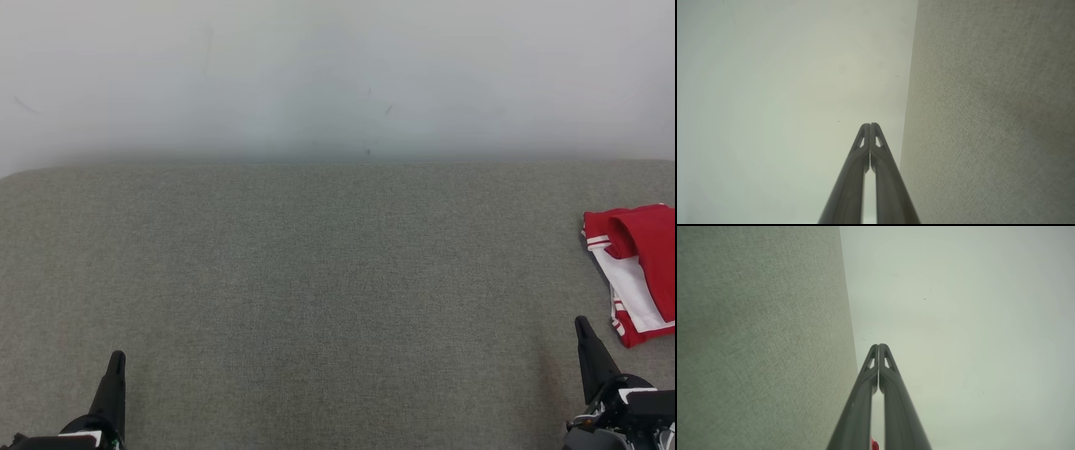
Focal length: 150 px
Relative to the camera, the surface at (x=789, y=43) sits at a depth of 38.4 cm.
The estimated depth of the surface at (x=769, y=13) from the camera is 35.2 cm.
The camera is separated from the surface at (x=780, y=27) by 36.6 cm.
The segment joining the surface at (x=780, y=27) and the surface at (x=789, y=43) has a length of 4.0 cm.
